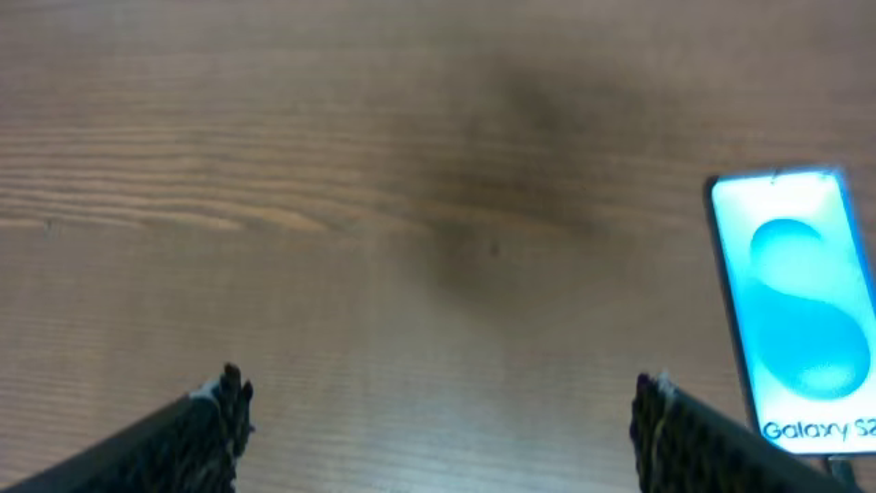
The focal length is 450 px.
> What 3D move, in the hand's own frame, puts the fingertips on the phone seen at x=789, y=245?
right: 20.6 centimetres, then down: 4.2 centimetres, then forward: 16.4 centimetres
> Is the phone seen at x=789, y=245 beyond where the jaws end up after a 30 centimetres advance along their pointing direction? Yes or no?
no
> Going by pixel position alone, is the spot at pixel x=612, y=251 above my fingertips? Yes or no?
yes
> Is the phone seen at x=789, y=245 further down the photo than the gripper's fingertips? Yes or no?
no
